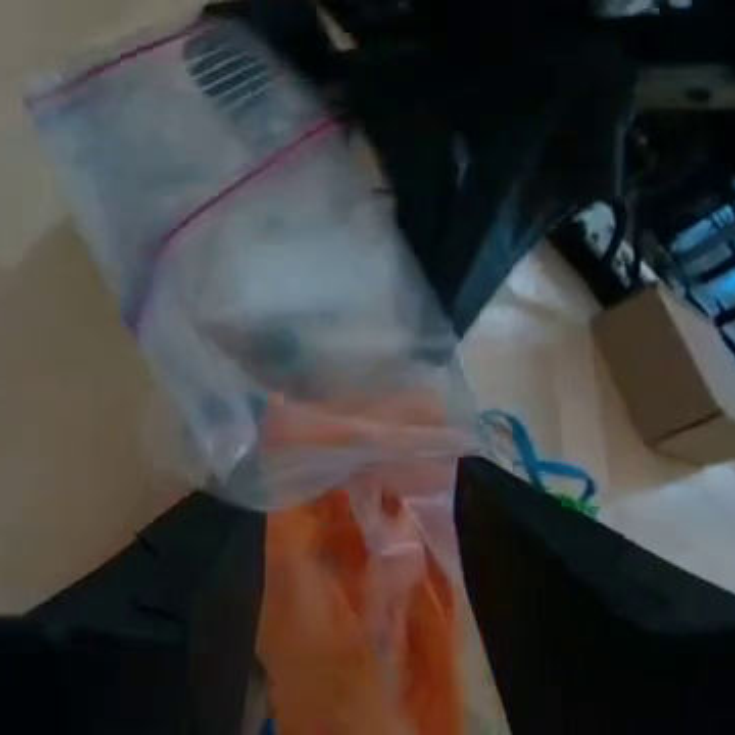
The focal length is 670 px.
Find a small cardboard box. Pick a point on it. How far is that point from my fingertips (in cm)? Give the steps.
Where the fingertips would meet: pixel (354, 483), depth ≈ 10.9 cm
Small cardboard box: pixel (699, 417), depth ≈ 41.8 cm
Ahead = object depth - fingertip depth = 41.8 - 10.9 = 30.9 cm
Right of the fingertips ≈ 24.9 cm
Down from the fingertips ≈ 1.1 cm
Distance = √(ahead² + right² + down²) = √(30.9² + 24.9² + 1.1²) = 39.7 cm
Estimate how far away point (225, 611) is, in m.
0.074
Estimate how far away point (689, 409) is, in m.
0.423
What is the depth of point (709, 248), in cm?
419.7
